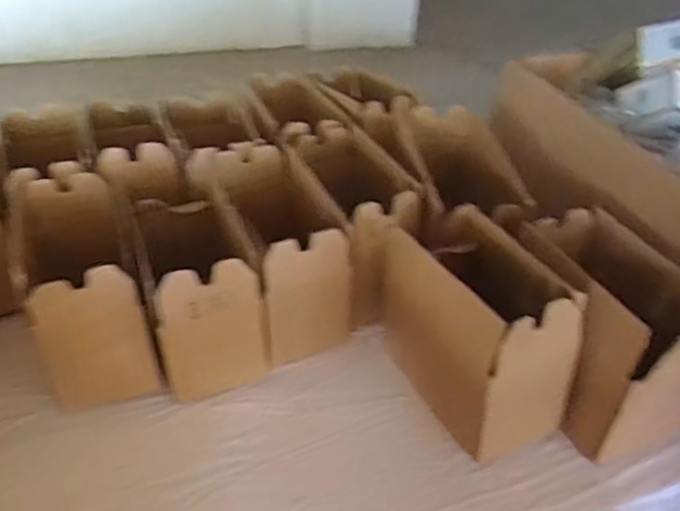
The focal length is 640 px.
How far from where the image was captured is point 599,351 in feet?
1.782

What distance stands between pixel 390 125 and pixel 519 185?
19.5 centimetres

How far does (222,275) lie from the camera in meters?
0.582

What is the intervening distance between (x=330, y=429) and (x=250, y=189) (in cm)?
29.3

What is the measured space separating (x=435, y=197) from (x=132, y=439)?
15.69 inches

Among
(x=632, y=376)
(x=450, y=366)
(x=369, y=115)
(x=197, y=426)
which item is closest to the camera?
(x=632, y=376)

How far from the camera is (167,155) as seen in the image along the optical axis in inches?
30.14

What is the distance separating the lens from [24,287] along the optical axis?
557mm

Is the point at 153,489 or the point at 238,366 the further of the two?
the point at 238,366

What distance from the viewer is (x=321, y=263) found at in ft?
2.098

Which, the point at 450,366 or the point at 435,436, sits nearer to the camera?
the point at 450,366

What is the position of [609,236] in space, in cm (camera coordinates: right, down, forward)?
(27.4, -1.9, 64.6)

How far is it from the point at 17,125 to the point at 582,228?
72.3 centimetres

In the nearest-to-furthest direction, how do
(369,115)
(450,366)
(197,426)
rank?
1. (450,366)
2. (197,426)
3. (369,115)

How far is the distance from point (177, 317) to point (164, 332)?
0.022 metres

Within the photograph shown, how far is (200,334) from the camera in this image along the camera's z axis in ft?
1.998

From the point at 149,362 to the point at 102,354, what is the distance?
0.046 metres

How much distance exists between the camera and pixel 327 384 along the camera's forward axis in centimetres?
69.0

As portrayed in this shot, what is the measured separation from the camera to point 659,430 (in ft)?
2.050

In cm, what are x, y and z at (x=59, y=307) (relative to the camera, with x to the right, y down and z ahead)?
(-24.6, 4.5, 55.9)

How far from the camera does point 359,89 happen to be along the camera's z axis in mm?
1065

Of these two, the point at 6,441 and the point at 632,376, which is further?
the point at 6,441

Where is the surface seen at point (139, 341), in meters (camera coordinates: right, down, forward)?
(-0.194, 0.083, 0.615)
